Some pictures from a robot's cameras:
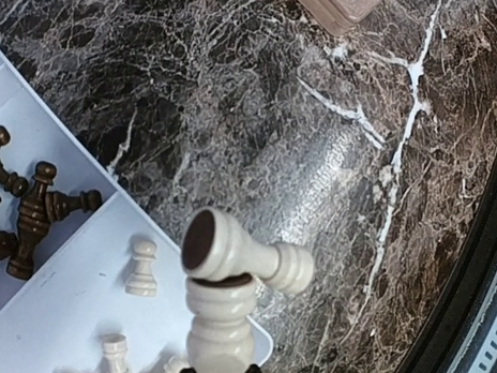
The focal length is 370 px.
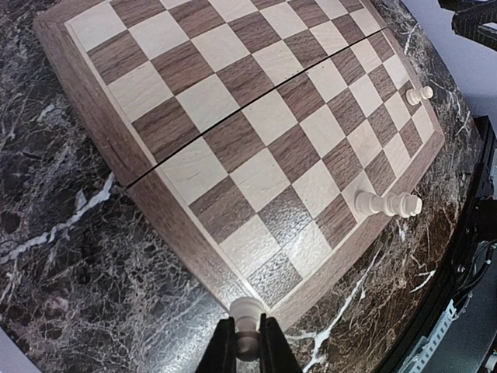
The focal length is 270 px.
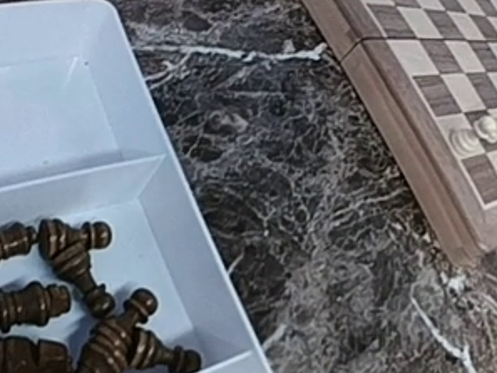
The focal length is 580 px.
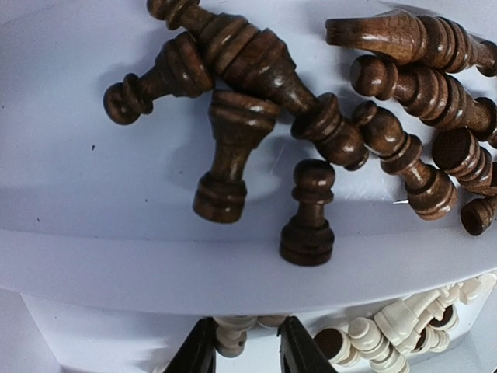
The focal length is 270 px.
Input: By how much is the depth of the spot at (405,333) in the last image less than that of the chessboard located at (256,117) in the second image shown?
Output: 0.084 m.
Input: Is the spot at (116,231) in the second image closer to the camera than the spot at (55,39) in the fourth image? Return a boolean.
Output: False
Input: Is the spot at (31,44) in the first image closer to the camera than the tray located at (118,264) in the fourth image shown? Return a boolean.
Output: False
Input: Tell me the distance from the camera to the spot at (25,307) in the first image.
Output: 0.157 m.
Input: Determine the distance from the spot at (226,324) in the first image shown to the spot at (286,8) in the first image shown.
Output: 0.197 m.
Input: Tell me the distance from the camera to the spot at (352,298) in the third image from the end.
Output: 0.221 m.
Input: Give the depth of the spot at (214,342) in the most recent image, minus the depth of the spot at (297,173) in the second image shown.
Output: -0.094 m.
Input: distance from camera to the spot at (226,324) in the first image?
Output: 0.079 m.
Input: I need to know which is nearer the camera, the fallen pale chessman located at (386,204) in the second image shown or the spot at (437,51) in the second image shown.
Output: The fallen pale chessman located at (386,204) in the second image shown.
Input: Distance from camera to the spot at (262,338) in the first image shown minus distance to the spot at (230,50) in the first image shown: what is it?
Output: -0.035 m.
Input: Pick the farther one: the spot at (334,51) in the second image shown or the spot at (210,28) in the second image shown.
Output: The spot at (334,51) in the second image shown.
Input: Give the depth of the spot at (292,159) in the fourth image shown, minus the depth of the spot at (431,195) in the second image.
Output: -0.190 m.
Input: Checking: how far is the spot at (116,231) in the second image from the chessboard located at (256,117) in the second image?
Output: 0.118 m.
